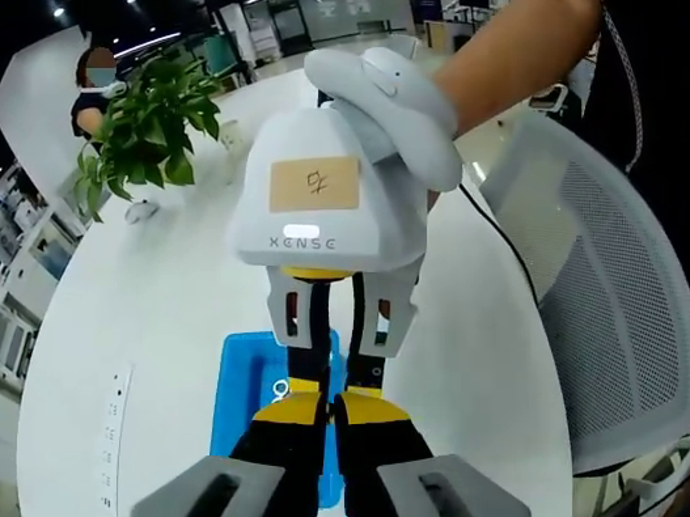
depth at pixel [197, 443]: 9.3 in
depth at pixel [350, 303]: 12.9 in
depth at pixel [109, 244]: 22.4 in
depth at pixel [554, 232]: 12.8 in
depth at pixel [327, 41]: 174.4 in
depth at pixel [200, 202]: 21.8 in
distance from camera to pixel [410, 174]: 3.4 in
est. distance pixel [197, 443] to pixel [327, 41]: 248.8 in
